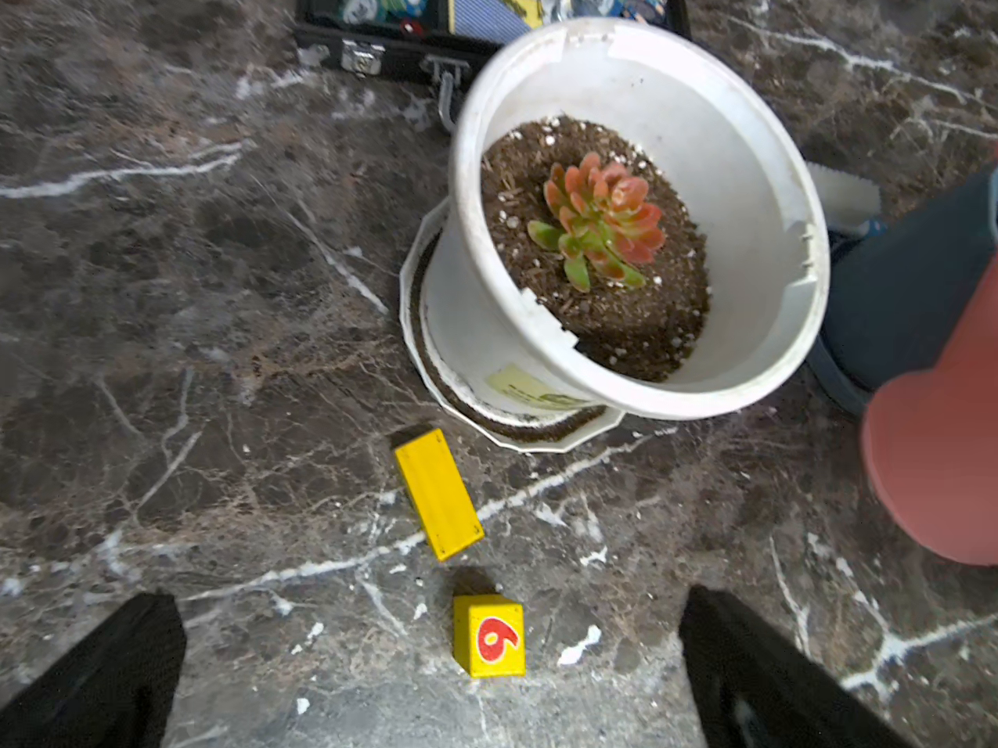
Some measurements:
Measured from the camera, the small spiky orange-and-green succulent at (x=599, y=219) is 24.0 centimeters away.
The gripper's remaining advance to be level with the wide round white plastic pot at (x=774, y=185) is 17.7 centimeters.
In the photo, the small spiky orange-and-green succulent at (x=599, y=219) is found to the right of the gripper.
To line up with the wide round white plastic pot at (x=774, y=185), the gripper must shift right.
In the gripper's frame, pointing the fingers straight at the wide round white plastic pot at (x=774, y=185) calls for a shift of 15.7 centimeters to the right and 3.0 centimeters up.
